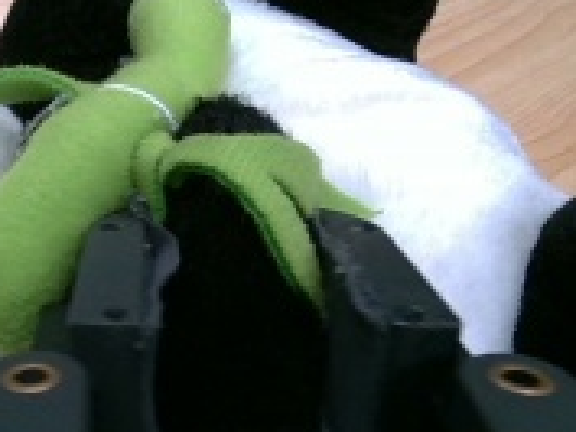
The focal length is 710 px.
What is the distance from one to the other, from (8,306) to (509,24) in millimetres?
322

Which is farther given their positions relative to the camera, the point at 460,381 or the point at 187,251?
the point at 187,251

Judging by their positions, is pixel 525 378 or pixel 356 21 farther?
pixel 356 21

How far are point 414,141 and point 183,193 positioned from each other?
4.3cm

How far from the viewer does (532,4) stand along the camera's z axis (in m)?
0.377

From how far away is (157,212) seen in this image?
0.101 m

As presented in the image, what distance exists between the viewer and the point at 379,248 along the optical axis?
92mm

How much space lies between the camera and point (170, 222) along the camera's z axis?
0.332 ft

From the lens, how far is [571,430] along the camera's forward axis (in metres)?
0.066

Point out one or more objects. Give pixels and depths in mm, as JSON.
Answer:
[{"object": "green felt bamboo sprig", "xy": [89, 164], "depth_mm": 99}]

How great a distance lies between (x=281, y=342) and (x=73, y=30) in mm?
87

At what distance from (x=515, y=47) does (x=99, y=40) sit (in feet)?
0.822

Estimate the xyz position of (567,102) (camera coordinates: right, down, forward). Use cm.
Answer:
(11.6, -4.8, 32.9)

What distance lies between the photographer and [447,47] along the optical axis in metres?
0.336

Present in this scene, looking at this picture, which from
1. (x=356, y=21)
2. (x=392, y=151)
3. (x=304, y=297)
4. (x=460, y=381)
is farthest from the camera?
(x=356, y=21)

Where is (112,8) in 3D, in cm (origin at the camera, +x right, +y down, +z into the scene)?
(-3.6, -4.3, 14.3)

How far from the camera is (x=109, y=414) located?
73 millimetres

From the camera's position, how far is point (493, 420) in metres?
0.066
